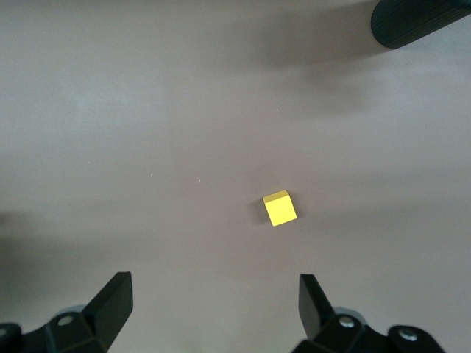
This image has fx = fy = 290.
1. With a tolerance of 2 inches, is the gripper pointed at the yellow block seen at (280,209)? (Y/N)
N
2. Suppose you drive the end effector forward by 28 inches. Would you still come up short of the yellow block seen at (280,209)? (Y/N)
N
